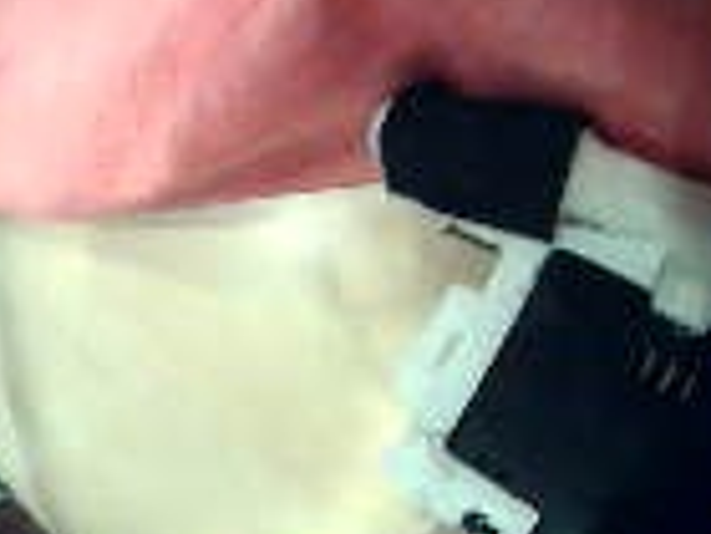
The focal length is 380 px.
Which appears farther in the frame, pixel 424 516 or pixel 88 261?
pixel 88 261

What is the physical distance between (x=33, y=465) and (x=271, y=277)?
23.8 centimetres

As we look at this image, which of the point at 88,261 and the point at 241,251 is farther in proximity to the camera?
the point at 88,261

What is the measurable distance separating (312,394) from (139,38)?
0.098 meters

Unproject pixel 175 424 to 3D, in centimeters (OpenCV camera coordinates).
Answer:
(-5.6, 4.7, 10.5)

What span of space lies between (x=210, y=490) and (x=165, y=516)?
0.040 metres

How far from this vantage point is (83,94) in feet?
0.303

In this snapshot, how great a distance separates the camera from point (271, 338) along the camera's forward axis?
0.279ft

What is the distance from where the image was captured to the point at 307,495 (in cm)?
9.1

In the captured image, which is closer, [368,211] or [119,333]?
[368,211]

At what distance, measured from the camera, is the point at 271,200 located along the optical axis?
7.9cm

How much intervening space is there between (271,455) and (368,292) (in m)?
0.053

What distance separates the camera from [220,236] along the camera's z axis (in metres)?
0.085

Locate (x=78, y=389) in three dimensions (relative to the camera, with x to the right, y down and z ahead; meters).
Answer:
(-0.108, 0.044, 0.124)

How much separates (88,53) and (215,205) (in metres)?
0.066

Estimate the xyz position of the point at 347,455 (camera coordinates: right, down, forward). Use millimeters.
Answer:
(-2, 44, 84)

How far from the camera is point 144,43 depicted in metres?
0.082

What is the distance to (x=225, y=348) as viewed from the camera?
9.1 cm

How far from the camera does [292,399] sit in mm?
86

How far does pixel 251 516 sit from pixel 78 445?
9.8 cm

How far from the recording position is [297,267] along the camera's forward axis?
7.9cm
